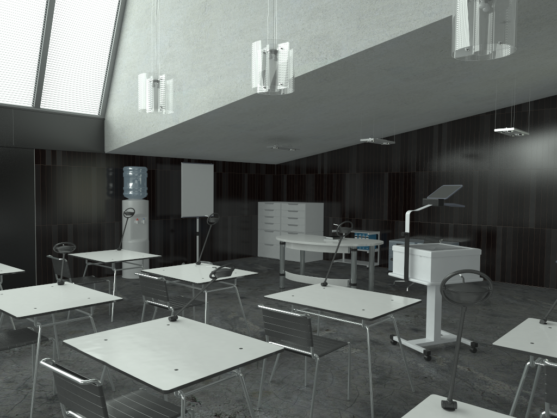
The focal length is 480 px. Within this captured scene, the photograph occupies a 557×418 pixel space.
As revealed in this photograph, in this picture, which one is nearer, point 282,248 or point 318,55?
point 318,55

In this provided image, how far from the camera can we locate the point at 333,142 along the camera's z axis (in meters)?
8.79

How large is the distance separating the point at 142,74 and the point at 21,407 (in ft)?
10.6

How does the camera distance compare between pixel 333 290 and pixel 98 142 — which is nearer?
pixel 333 290

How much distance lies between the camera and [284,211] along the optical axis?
9726 mm

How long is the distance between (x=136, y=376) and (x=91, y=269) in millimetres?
6032

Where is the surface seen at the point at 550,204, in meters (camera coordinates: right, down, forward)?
(3.97, -0.07, 7.05)

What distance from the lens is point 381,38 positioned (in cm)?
437

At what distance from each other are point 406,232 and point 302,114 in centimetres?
294

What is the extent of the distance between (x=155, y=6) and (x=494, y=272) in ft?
21.2

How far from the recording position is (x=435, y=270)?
13.1ft

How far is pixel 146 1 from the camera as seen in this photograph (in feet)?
22.6

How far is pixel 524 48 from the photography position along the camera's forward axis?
4.89 m

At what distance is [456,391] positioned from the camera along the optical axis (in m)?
3.47

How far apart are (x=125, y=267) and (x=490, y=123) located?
6.19m

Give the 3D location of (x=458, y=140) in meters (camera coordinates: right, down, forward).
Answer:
(2.97, -1.13, 7.94)

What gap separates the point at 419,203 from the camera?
27.6 feet

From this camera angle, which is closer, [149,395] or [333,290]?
[149,395]

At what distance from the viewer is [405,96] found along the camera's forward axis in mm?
6225

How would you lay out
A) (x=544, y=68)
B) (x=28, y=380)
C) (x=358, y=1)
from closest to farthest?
(x=28, y=380), (x=358, y=1), (x=544, y=68)

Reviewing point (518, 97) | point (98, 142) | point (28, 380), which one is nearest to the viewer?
point (28, 380)

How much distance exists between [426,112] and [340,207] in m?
2.87

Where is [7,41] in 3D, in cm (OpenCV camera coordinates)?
(-357, -221, 635)
